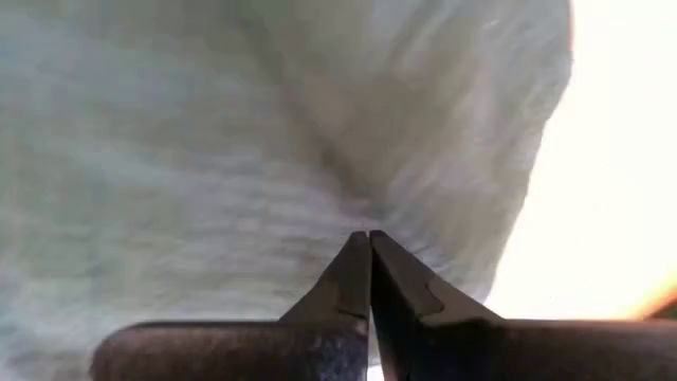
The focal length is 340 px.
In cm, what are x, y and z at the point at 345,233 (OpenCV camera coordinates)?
(0.2, 1.4, 12.0)

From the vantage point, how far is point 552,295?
173mm

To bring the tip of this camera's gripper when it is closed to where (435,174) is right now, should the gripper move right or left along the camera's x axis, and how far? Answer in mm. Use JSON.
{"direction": "right", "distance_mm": 23}

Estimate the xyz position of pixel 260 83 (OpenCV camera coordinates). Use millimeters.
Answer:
(-22, -30, 95)

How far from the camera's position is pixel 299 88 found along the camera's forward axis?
3.86 inches

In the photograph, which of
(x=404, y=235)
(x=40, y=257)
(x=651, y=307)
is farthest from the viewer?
(x=651, y=307)

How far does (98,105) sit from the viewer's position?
0.086m

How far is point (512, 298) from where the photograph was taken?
0.165 metres

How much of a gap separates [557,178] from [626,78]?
4.4 cm

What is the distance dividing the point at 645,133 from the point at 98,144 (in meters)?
0.202

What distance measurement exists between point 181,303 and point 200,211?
0.117 ft

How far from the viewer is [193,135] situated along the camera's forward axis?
0.095 m

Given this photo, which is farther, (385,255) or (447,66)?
(447,66)

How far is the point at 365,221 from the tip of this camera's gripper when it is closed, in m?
0.014

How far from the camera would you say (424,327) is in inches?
2.26

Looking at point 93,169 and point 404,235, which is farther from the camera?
point 404,235

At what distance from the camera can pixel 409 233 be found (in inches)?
5.02

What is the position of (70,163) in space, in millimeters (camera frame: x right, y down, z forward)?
(-71, -7, 89)

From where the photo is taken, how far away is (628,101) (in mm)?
135

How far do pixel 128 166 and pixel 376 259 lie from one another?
0.235 feet

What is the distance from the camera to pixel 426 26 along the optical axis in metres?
0.101

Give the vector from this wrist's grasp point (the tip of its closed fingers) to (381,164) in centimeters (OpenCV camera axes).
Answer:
(0.3, -2.8, 0.4)

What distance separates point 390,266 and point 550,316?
0.150 m

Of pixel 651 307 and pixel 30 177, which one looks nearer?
pixel 30 177

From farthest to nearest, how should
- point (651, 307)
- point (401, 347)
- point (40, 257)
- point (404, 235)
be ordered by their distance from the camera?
point (651, 307) > point (404, 235) > point (40, 257) > point (401, 347)

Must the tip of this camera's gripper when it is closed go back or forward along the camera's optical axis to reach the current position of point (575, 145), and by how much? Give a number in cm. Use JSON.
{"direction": "forward", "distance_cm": 2.8}
